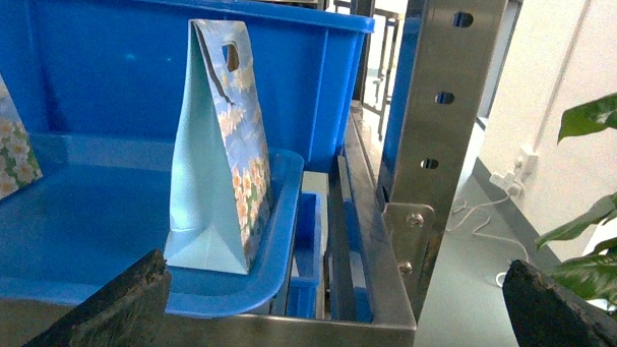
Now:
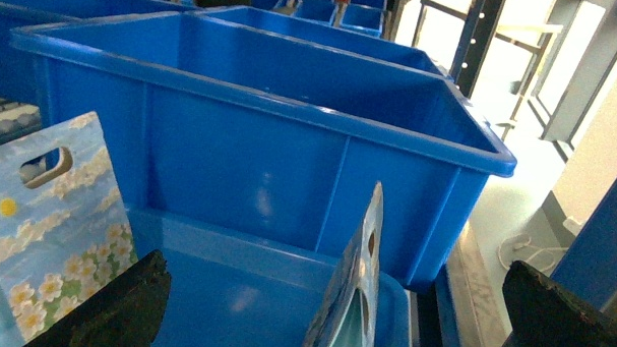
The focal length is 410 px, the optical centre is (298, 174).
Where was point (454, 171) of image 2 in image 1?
[324, 35]
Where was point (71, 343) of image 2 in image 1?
on the gripper
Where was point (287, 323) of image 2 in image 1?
hidden
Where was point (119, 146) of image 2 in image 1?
[11, 66]
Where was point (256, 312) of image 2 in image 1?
[163, 194]
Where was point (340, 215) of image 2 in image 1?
hidden
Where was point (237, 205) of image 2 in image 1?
[137, 109]
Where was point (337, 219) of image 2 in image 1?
hidden
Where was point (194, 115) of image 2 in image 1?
[79, 19]
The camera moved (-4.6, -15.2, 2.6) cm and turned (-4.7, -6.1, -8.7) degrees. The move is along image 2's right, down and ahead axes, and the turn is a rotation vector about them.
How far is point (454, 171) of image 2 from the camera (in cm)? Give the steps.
Match in image 1: (324, 35)
Lens distortion: small
Without the rotation = (324, 35) rotated by (4.7, 6.1, 8.7) degrees = (394, 3)
Disparity in y = 3 - 171 = -168 px
Pixels from centre = 3 - 174 = -171 px
Depth = (focal length * move down - pixels from centre * move ahead) / disparity = (410 * (-15.2) - (-171) * 2.6) / (-168) = (-6232 - (-444.6)) / (-168) = -5787.4 / (-168) = 34.4 cm
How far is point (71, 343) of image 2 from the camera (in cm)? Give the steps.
Match in image 1: it moves with the camera, so can't triangulate
Depth by eye: about 6.8 cm
